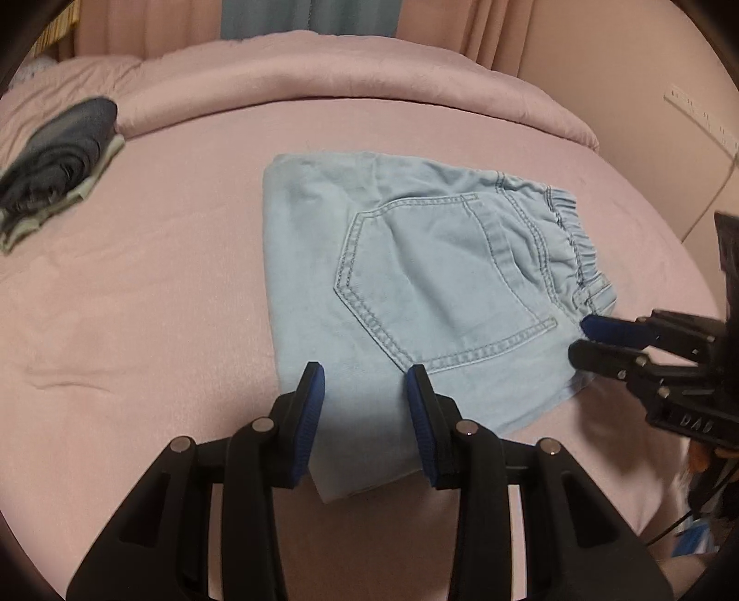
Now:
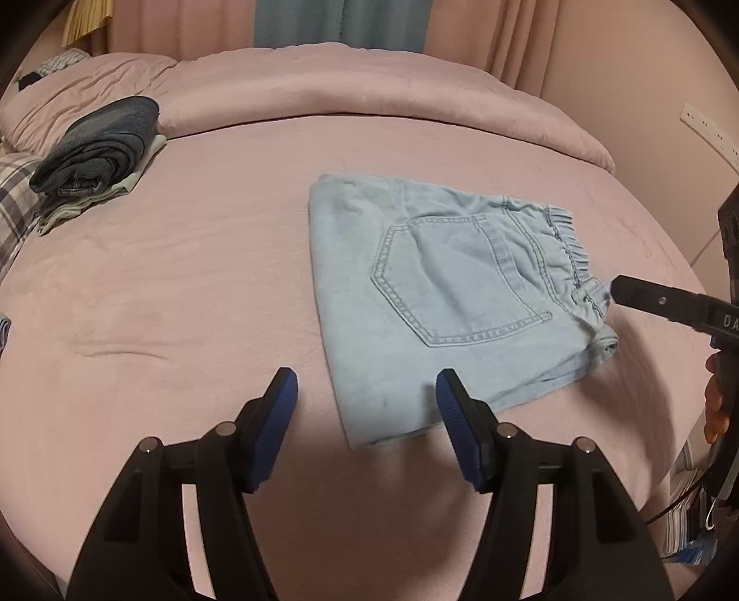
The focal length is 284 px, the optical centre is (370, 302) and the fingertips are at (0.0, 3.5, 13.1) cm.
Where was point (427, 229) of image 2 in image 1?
[404, 214]
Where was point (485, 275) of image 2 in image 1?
[477, 272]
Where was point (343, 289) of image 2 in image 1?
[301, 305]
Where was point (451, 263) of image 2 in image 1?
[437, 259]
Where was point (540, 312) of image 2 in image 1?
[544, 319]
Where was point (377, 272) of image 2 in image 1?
[341, 280]
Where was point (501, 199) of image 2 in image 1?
[495, 175]
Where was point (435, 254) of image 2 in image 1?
[415, 248]
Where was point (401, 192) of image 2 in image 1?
[372, 169]
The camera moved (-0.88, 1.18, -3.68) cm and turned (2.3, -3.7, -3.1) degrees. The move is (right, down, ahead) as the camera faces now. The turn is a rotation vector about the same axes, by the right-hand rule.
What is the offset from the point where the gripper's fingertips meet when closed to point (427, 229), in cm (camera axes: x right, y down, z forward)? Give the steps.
In image 1: (404, 214)
Lens distortion: small
Without the rotation = (404, 214) rotated by (-2.3, 3.7, 3.1) degrees = (427, 228)
Shift in y = 228 - 229 = -1 px, too small to triangulate
Depth: about 20.0 cm
Right of the camera: about 4.1 cm
Down from the camera: about -5.4 cm
Offset = (right, down, depth) - fingertips = (4.1, -5.4, 20.0) - (0.0, 3.5, 13.1) = (4.1, -8.9, 6.9) cm
If I closed now, would that point be between the fingertips? no
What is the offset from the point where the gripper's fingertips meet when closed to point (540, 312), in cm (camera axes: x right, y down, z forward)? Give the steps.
In image 1: (544, 319)
Lens distortion: significant, but it mostly cancels in the depth
Without the rotation = (544, 319) rotated by (-2.3, 3.7, 3.1) degrees = (569, 342)
Shift in y = 342 - 312 = 30 px
Pixels from centre = 342 - 302 = 40 px
Depth = (focal length * move down - pixels from centre * move ahead) / shift = (284 * 1.18 - 40 * (-3.68)) / 30 = (335.12 - (-147.2)) / 30 = 482.32 / 30 = 16.1 cm
Right of the camera: about 11.1 cm
Down from the camera: about 0.7 cm
Offset = (right, down, depth) - fingertips = (11.1, 0.7, 16.1) - (0.0, 3.5, 13.1) = (11.1, -2.8, 3.0) cm
If I closed now, would that point be between the fingertips? no
